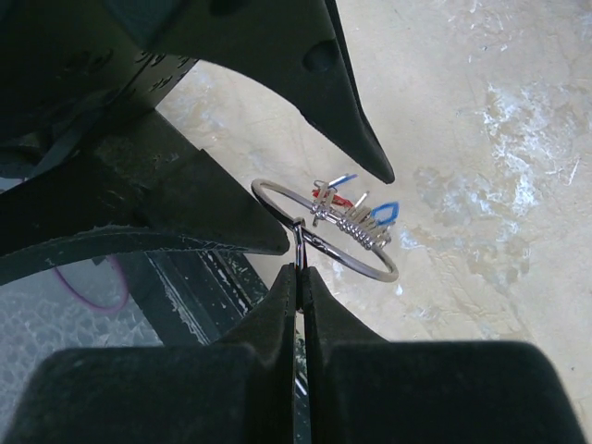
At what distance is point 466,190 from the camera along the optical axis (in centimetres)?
31.1

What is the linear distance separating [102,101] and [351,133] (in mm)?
65

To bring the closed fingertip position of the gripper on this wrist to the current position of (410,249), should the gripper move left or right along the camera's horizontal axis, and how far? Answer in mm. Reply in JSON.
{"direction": "right", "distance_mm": 99}

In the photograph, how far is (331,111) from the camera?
0.092 meters

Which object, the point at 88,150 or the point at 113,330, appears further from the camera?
the point at 113,330

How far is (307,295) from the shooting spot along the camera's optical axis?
10.2cm

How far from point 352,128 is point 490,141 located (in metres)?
0.249

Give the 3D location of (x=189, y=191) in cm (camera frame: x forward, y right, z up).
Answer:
(12.9, -4.0, 1.2)

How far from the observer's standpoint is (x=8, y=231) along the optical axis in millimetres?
80

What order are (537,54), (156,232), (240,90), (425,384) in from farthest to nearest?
(240,90)
(537,54)
(156,232)
(425,384)

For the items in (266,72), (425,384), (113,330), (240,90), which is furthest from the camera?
(113,330)

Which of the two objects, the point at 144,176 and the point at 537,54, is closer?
the point at 144,176

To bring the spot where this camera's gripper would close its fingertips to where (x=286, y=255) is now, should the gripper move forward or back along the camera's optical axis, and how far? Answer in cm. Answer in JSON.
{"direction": "forward", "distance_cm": 20.7}

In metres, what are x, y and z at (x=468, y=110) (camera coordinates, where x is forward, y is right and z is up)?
(0.303, 0.140, 0.098)

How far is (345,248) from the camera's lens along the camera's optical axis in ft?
1.131

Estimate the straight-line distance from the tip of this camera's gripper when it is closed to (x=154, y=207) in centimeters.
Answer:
6.2

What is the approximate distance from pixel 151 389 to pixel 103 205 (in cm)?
8.2

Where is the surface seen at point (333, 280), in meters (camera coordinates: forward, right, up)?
(0.352, 0.030, -0.052)

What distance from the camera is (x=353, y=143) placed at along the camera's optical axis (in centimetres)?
11.0

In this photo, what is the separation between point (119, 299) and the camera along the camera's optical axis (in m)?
0.415

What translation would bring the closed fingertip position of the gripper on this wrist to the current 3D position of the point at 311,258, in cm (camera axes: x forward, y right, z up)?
(20.5, 1.0, -1.5)

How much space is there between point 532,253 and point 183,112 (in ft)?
1.156

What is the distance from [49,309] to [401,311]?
0.422 metres

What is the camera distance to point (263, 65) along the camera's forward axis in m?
0.065

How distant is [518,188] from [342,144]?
10.02 inches

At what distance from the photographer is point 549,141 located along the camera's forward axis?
0.952ft

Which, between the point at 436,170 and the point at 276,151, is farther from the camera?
the point at 276,151
